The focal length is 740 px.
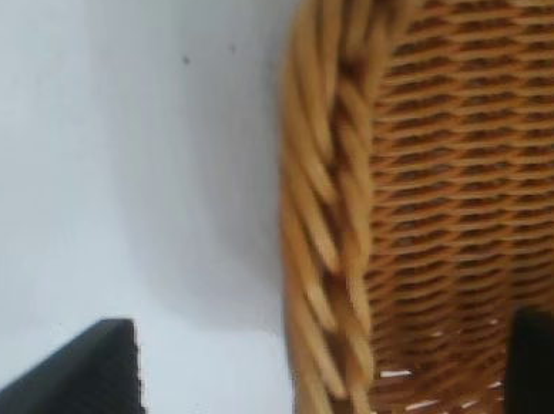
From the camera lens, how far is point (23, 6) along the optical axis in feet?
0.538

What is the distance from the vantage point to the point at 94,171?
0.599 ft

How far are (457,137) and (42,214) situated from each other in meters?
0.117

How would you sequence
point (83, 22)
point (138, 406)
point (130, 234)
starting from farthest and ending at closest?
point (130, 234)
point (83, 22)
point (138, 406)

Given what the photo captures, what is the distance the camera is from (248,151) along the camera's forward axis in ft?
0.633

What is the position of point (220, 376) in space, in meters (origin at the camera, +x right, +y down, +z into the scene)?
(-0.017, 0.051, 0.223)

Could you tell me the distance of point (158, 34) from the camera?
0.578ft

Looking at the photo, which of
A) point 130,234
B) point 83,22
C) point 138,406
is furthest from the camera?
point 130,234

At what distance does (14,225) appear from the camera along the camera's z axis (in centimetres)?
18.1

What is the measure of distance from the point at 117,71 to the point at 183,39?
17mm

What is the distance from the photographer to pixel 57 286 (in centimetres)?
19.2

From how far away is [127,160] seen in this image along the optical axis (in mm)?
184

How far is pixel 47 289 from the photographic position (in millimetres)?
191

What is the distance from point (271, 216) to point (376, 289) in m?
0.048

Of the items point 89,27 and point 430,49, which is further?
point 430,49

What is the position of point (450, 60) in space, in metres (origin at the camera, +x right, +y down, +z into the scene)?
(0.049, -0.042, 0.206)

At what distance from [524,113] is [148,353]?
0.133m

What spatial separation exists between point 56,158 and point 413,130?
0.315ft

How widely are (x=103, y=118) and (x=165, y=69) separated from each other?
19 mm

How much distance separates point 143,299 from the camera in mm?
204

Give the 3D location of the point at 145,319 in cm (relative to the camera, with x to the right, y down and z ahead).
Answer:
(-3.6, 3.1, 20.8)

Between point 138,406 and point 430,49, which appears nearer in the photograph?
point 138,406

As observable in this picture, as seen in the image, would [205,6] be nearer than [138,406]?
No
